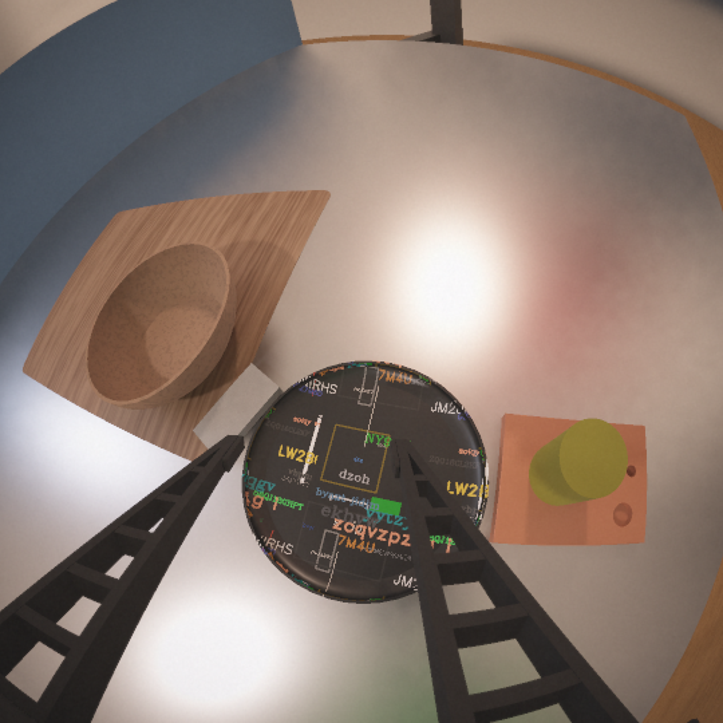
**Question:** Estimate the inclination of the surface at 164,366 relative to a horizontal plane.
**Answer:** Approx. 0°.

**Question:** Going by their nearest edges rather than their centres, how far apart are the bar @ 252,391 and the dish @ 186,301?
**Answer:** Approx. 1.6 cm.

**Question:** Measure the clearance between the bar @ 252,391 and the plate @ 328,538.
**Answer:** Approx. 0.6 cm.

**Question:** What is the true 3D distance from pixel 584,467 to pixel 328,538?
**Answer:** Approx. 13.2 cm.

